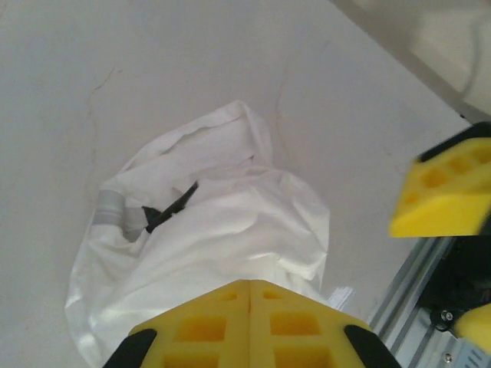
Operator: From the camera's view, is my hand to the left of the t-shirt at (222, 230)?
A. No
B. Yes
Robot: A
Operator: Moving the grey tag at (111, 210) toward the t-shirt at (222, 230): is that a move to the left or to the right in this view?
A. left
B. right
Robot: B
